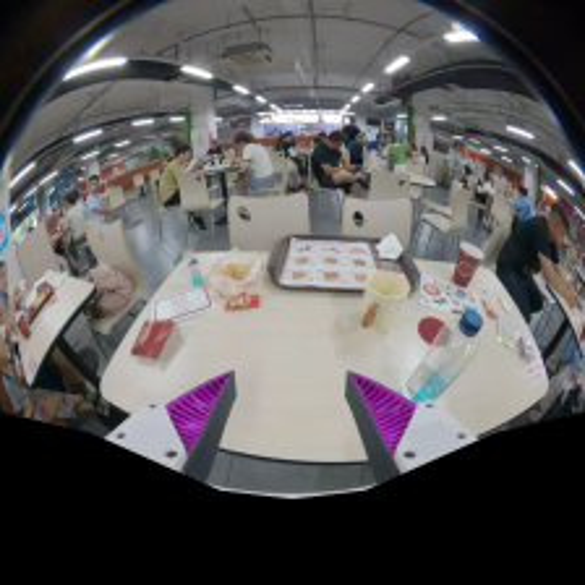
The camera sees the red cap seen at x=429, y=330 at a depth of 459 mm.
Looking through the camera, the red cup seen at x=468, y=262 is about 516 mm away.
The depth at the worktop seen at x=288, y=340 is 461 mm.
Measured from the camera, the farther of the surface at x=116, y=359 and the baking tray seen at x=327, y=262 is the baking tray seen at x=327, y=262.
The estimated distance from the baking tray seen at x=327, y=262 to the red cap seen at x=429, y=330 is 348 mm.
The direct distance between the red cup seen at x=468, y=262 and the worktop seen at x=288, y=340 works out to 558 mm.
